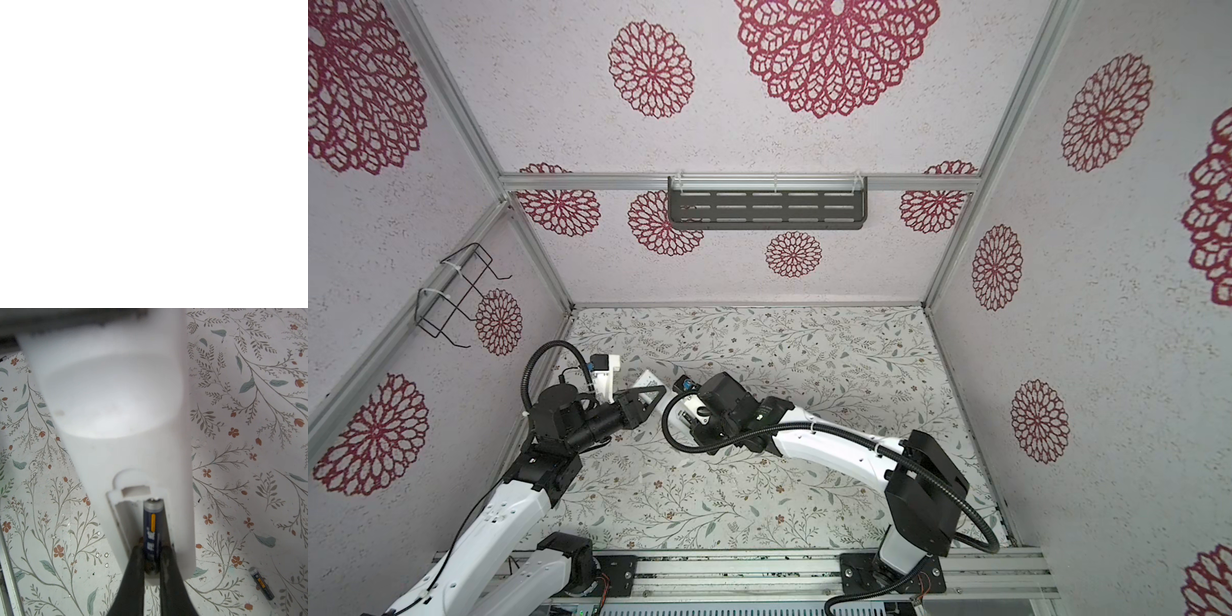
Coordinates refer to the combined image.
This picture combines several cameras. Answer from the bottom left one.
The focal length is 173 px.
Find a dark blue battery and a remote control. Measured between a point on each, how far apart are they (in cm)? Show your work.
Dark blue battery: pixel (152, 529), depth ≈ 8.0 cm
Remote control: pixel (121, 415), depth ≈ 5.5 cm
Offset in the image plane ≈ 4.5 cm
Depth offset = 8.0 - 5.5 = 2.5 cm
Distance = √(offset in the image plane² + depth offset²) = √(4.5² + 2.5²) = 5.1 cm
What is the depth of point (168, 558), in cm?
8.0
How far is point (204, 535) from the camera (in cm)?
23.7
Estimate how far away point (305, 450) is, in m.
0.26
